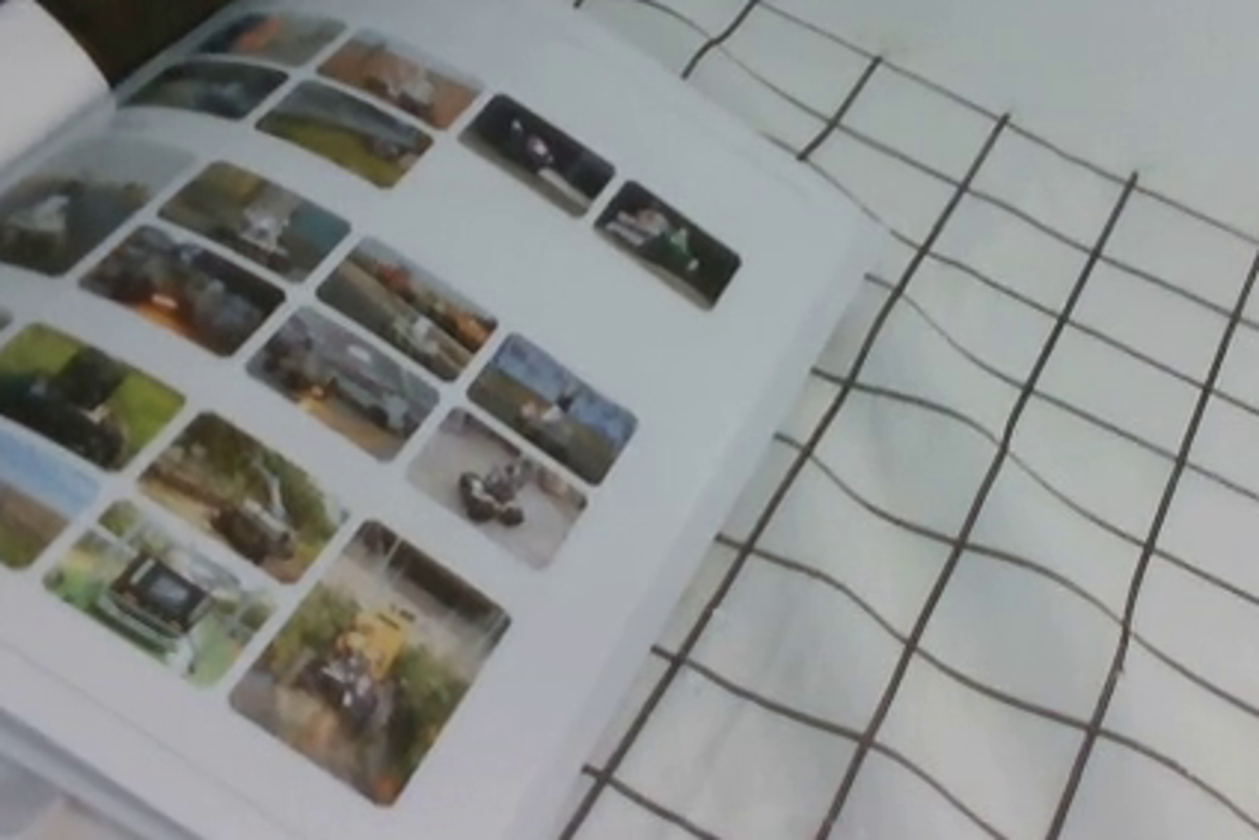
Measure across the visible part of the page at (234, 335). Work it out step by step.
Actual size ≈ 19.9 cm
Endpoints: (0, 190), (670, 607)
Apparent size = sqrt((670 - 0)^2 + (607 - 190)^2) = 789 px
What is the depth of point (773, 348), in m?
0.501
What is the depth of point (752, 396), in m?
0.487
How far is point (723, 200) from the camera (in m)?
0.530
